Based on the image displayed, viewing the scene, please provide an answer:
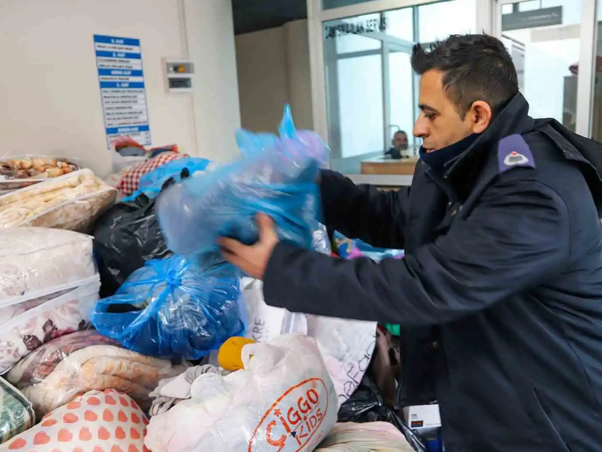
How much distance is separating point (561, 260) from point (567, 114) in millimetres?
2665

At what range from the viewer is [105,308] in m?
1.57

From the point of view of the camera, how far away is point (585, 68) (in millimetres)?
2851

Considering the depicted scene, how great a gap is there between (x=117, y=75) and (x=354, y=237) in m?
2.09

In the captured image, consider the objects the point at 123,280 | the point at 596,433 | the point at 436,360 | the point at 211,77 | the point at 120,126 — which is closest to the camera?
the point at 596,433

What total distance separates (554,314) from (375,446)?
65 centimetres

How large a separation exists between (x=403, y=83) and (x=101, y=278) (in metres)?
3.08

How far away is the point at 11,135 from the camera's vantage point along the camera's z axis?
2.35 m

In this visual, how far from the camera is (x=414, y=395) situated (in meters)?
1.15

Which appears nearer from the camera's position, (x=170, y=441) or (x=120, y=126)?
(x=170, y=441)

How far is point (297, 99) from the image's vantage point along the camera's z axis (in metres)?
5.66

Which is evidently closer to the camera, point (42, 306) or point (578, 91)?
point (42, 306)

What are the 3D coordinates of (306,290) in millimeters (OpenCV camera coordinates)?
(8, 97, 768)

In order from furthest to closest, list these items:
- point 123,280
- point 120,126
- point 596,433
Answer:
point 120,126 → point 123,280 → point 596,433

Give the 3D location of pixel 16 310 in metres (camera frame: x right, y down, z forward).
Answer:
(-0.78, 0.23, 1.41)

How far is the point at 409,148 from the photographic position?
3899 millimetres

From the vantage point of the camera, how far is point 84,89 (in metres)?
2.64

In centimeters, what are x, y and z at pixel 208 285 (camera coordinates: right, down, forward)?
(-28, 18, 155)

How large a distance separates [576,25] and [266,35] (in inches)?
149

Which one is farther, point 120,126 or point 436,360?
point 120,126

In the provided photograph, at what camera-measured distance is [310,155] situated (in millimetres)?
951

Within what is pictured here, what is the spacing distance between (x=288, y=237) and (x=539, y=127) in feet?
1.59

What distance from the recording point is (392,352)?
6.75 ft
